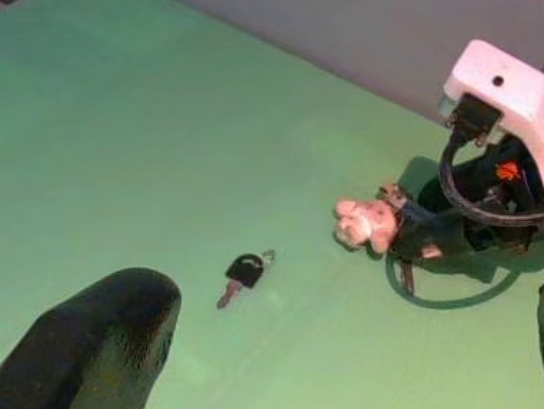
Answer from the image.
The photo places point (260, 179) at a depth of 41.9 centimetres.
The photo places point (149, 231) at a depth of 38.8 centimetres.
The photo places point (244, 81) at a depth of 49.6 centimetres.
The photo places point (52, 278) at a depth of 36.6 centimetres.
